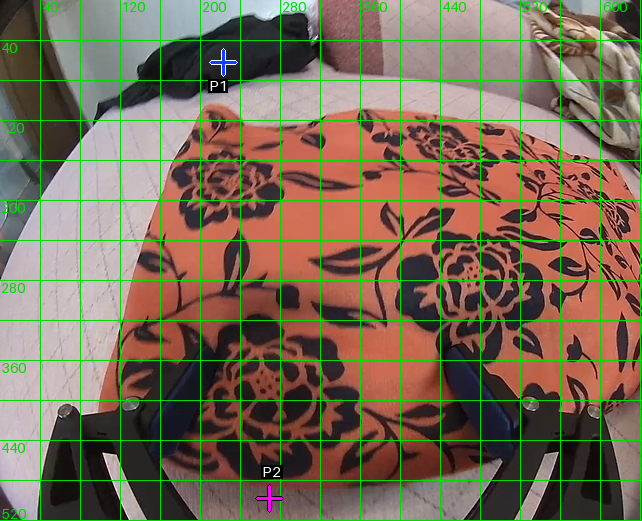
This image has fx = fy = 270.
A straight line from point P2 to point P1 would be 42 cm long.
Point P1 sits 27 cm from the camera.
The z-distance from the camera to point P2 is 8 cm.
